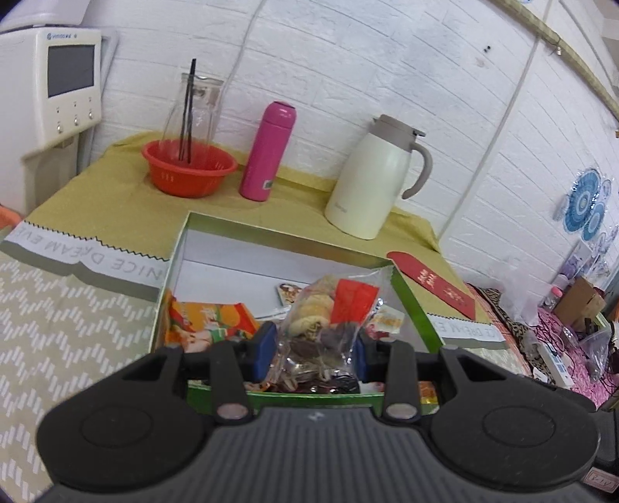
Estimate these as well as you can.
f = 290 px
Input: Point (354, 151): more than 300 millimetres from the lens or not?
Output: yes
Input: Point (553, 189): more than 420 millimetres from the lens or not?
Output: yes
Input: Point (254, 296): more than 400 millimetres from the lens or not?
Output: no
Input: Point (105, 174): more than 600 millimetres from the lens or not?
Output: no
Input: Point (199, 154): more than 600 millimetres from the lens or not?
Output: no
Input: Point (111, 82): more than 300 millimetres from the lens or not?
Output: yes
